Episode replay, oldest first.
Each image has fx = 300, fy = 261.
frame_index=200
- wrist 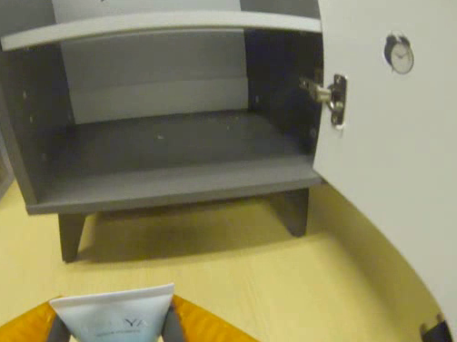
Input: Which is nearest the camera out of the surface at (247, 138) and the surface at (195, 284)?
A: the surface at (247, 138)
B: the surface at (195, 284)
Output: B: the surface at (195, 284)
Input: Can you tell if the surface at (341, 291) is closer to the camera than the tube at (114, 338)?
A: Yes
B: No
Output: B: No
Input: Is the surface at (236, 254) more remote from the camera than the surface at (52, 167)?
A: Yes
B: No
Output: A: Yes
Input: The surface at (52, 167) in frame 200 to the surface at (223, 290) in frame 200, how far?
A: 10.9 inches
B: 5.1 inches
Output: A: 10.9 inches
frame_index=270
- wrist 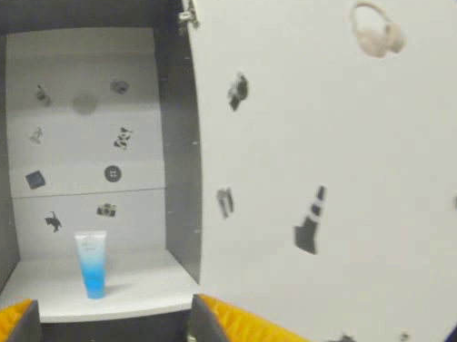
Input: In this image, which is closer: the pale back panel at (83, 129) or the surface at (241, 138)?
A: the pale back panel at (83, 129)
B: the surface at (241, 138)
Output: B: the surface at (241, 138)
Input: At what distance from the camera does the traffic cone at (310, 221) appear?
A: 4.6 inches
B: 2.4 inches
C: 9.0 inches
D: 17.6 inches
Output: C: 9.0 inches
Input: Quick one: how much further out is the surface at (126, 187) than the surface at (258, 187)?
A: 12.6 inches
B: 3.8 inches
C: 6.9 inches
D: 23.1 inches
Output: A: 12.6 inches
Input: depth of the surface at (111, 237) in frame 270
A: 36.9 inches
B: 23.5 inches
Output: B: 23.5 inches
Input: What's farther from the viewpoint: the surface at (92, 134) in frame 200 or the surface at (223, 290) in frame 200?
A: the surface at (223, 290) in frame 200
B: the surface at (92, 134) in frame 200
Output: B: the surface at (92, 134) in frame 200
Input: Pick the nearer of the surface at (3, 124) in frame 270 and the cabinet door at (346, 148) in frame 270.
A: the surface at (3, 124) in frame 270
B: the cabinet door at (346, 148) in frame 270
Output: B: the cabinet door at (346, 148) in frame 270
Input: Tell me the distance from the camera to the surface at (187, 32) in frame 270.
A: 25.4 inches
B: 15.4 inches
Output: B: 15.4 inches
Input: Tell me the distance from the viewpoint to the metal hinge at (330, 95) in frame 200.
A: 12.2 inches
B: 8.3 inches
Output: A: 12.2 inches
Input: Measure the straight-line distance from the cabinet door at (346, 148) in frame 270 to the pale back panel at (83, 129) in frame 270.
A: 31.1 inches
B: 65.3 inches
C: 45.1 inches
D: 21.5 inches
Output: D: 21.5 inches
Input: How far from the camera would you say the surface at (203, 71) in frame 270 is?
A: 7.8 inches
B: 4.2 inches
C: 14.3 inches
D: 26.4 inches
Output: C: 14.3 inches
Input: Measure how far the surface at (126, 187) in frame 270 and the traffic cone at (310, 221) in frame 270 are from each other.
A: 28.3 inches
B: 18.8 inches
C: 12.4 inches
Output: B: 18.8 inches
